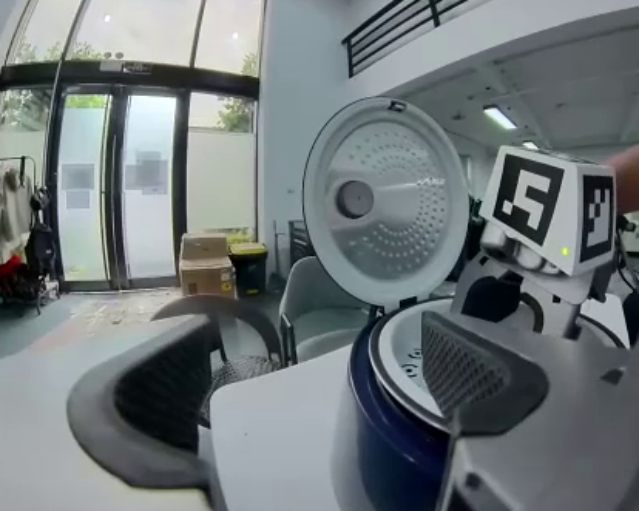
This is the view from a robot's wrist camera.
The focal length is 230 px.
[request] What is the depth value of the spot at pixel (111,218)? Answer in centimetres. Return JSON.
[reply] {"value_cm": 253.7}
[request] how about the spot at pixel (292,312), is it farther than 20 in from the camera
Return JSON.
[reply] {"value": true}
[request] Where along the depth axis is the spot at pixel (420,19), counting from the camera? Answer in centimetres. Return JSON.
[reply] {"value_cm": 202.7}
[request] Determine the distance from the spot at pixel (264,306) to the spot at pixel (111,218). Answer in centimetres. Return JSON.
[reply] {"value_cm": 235.6}
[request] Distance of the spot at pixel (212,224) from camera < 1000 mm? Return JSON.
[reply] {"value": false}
